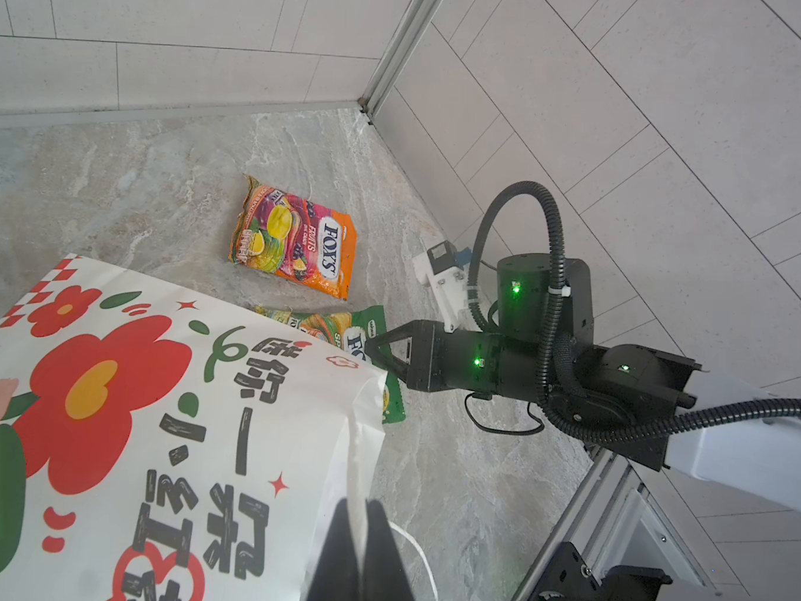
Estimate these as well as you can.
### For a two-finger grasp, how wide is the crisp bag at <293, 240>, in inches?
I'd say 6.6 in.

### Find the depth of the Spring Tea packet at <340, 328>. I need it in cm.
Somewhere near 51.8 cm.

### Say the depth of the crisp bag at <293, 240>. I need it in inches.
The camera is 21.2 in from the crisp bag at <293, 240>.

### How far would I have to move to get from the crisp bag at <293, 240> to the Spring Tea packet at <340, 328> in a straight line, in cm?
Best guess: 13.0 cm.

